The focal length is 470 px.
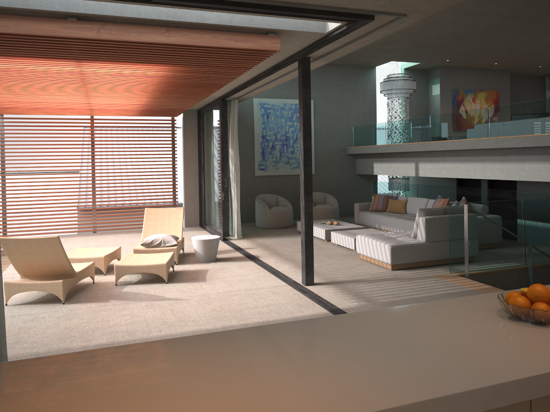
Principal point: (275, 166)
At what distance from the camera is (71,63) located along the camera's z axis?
5.35 m

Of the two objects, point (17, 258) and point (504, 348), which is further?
point (17, 258)

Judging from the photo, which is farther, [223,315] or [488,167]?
[488,167]

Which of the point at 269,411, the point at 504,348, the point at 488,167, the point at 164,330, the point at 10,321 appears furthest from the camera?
the point at 488,167

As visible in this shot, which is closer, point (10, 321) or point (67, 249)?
point (10, 321)

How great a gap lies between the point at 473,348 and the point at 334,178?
458 inches

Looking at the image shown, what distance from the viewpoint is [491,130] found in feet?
28.5

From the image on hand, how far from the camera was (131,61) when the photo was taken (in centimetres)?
535

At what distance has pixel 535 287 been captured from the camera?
6.79 feet

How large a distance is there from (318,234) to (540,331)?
766 cm

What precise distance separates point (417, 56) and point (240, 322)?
9781mm

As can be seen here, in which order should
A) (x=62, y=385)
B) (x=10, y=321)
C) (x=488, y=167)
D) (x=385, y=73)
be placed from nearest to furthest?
(x=62, y=385)
(x=10, y=321)
(x=488, y=167)
(x=385, y=73)

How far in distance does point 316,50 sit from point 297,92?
24.4 feet

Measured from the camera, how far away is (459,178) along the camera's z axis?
12069 mm

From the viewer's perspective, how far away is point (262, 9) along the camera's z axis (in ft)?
13.2

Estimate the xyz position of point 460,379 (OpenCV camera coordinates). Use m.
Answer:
(0.60, 0.69, 1.55)

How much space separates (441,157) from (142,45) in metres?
7.40

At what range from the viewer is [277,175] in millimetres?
12794

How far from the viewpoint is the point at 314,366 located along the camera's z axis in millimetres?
1660

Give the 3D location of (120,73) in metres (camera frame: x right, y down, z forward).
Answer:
(-1.94, -1.17, 5.96)

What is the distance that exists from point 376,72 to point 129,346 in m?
13.1

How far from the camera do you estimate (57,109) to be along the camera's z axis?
978 cm

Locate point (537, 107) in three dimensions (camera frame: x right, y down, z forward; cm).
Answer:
(430, -97, 777)
